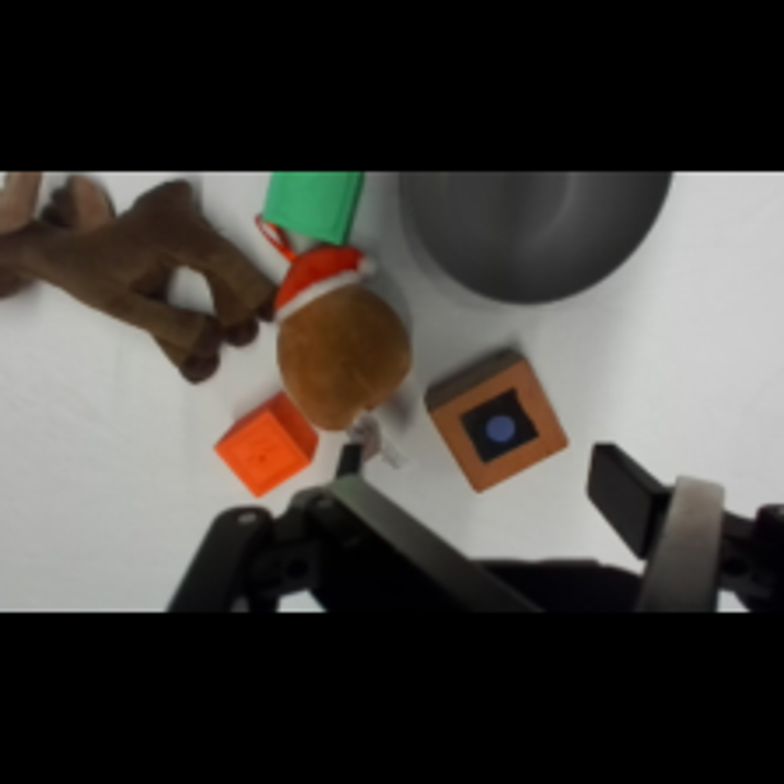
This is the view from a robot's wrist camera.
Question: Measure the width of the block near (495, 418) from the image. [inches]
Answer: Around 3.3 in.

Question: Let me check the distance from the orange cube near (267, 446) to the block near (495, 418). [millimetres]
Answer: Around 185 mm.

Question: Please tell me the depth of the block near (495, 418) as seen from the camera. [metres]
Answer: Around 0.346 m.

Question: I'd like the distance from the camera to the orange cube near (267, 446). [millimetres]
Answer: Around 338 mm.

